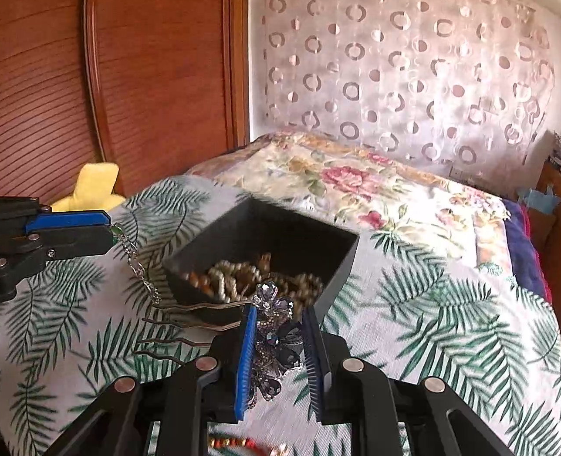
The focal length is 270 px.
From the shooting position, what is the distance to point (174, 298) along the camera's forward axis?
0.250 meters

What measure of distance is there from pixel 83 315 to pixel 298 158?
3.725 feet

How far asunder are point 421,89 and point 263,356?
2014 millimetres

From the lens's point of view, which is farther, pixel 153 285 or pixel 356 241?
pixel 153 285

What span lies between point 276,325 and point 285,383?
0.324ft

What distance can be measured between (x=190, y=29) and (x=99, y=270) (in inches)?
42.58

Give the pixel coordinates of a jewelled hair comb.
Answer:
[274, 336]

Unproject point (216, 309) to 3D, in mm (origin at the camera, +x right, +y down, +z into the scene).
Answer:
(-47, 59, 188)

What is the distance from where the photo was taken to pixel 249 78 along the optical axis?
2088 mm

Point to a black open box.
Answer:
(262, 231)

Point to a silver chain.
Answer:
(139, 265)

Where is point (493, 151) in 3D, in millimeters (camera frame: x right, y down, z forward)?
(1530, -587, 1424)

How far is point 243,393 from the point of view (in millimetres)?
68

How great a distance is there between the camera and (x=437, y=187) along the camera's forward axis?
1087mm

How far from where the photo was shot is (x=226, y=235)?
273 millimetres

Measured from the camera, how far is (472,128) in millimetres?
1451

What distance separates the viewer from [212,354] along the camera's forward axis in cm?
8.2

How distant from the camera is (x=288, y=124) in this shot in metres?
2.174

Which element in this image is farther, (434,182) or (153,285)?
(434,182)

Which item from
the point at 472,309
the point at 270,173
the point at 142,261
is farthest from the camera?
the point at 270,173
